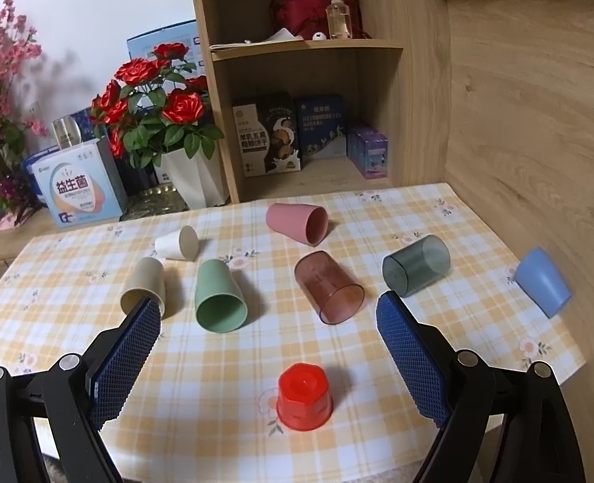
The photo places pixel (346, 4) at a depth of 0.601 m.
Along the camera's viewing axis, pixel (251, 384) is 0.337 m out.
From the lens, pixel (401, 38) is about 0.511 m away.
The camera sees pixel (272, 297) at a depth of 0.454 m.
The distance from the camera to pixel (368, 116) is 0.845 m.
